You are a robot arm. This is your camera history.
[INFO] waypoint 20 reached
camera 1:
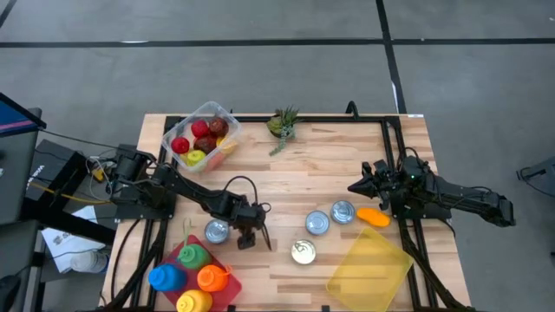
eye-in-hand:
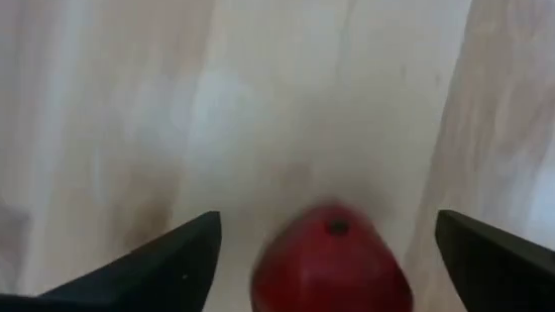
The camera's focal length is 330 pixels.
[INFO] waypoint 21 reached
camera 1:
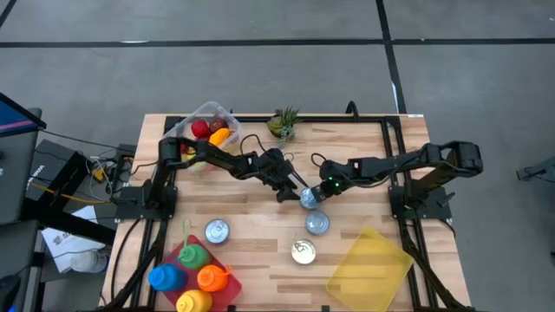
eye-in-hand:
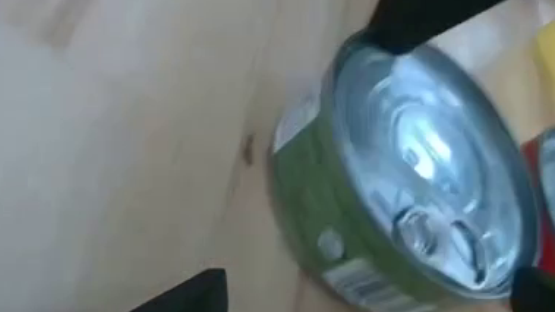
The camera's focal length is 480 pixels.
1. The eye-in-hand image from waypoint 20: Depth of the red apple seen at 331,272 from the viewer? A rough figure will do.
3 inches.
